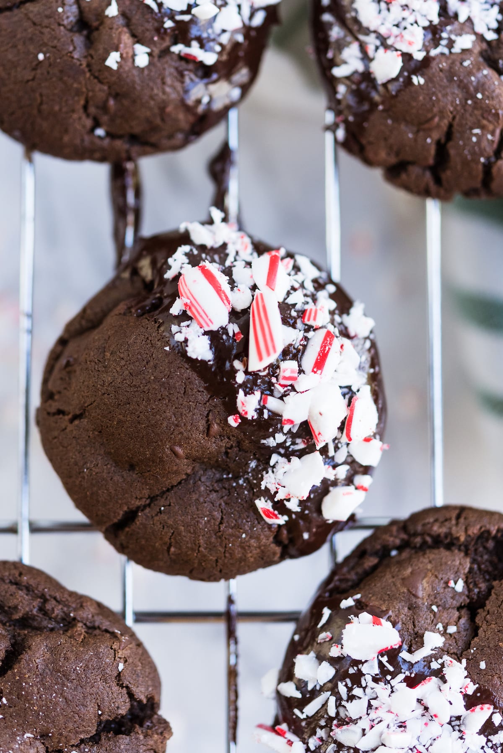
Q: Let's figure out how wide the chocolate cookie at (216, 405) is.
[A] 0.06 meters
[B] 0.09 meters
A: [A] 0.06 meters
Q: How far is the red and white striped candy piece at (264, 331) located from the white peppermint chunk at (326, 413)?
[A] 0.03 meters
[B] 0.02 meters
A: [B] 0.02 meters
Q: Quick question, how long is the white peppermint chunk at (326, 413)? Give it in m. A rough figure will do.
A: 0.01 meters
